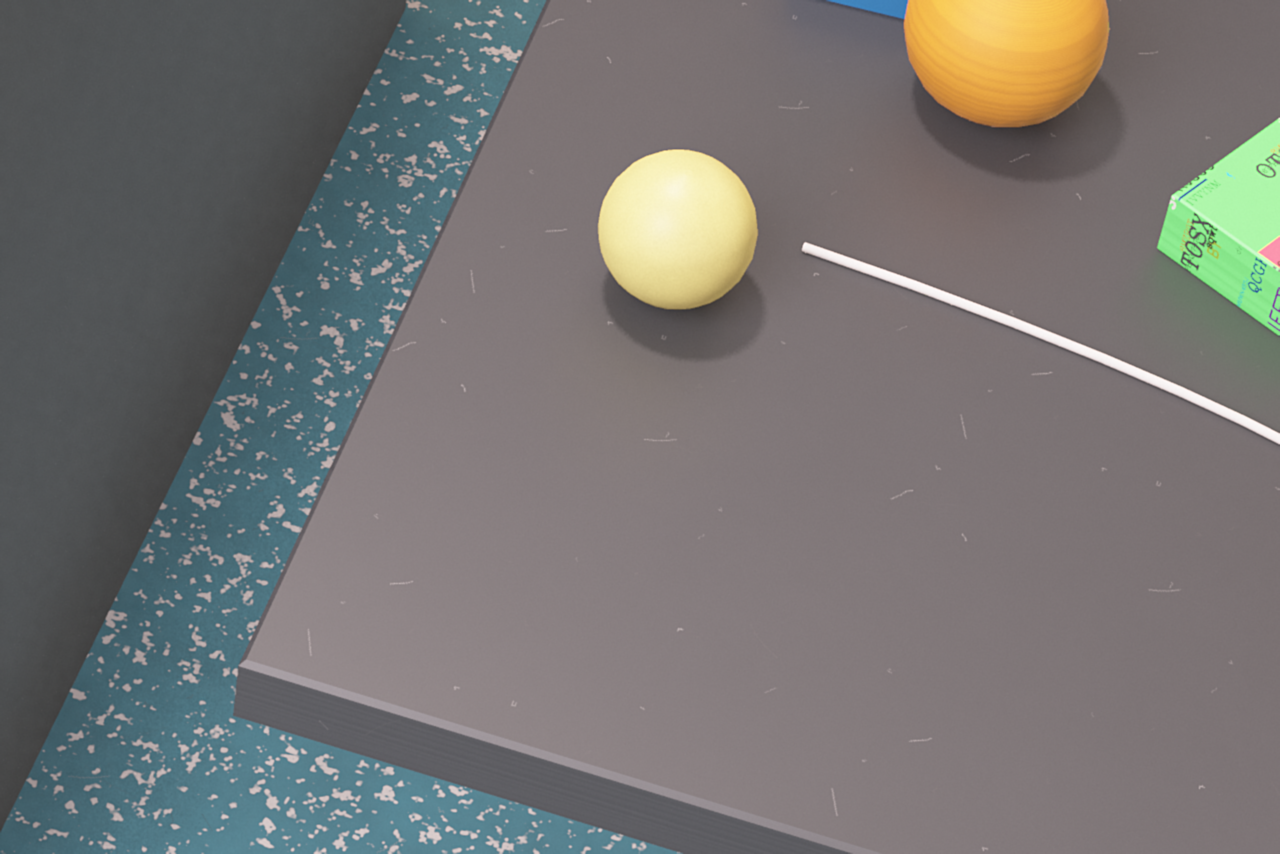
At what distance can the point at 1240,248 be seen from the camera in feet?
6.186

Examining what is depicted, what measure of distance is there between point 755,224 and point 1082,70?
0.154 meters

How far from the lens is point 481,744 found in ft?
5.648

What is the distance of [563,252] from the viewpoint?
187.8 centimetres

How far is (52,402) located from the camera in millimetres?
2399

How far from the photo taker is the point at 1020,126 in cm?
193.5

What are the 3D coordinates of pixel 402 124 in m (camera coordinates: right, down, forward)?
(-0.135, -0.172, 2.949)

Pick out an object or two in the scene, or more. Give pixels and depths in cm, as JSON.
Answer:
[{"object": "ball", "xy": [677, 229], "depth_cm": 182.4}]

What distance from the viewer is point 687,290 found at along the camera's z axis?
183.5 cm

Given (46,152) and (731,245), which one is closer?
(731,245)

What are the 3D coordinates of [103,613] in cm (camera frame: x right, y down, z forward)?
(-27.5, 9.6, 266.2)

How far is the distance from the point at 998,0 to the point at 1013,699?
0.943 ft

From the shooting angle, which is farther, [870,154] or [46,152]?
[46,152]

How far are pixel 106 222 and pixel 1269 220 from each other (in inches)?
27.35

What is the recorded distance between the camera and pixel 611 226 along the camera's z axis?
1.837 meters

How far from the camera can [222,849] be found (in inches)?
101.51

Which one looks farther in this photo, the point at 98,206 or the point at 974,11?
the point at 98,206
